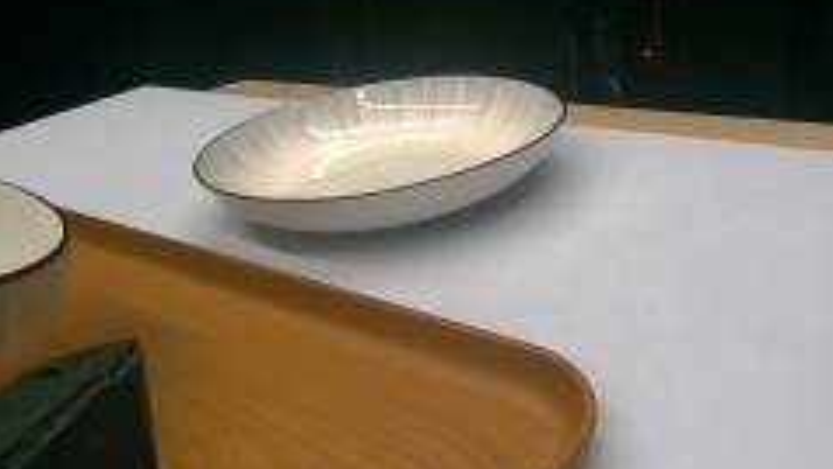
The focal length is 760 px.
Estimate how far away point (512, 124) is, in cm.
39.0
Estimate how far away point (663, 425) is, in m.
0.208
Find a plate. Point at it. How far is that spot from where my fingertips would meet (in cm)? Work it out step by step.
Where the fingertips would meet: pixel (514, 358), depth ≈ 11.2 cm
Plate: pixel (379, 141), depth ≈ 43.5 cm
Forward = object depth − fingertip depth = 43.5 − 11.2 = 32.3 cm
Right of the fingertips ≈ -5.1 cm
Down from the fingertips ≈ -10.5 cm
Distance = √(forward² + right² + down²) = √(32.3² + (-5.1)² + (-10.5)²) = 34.3 cm
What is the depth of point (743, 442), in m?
0.198
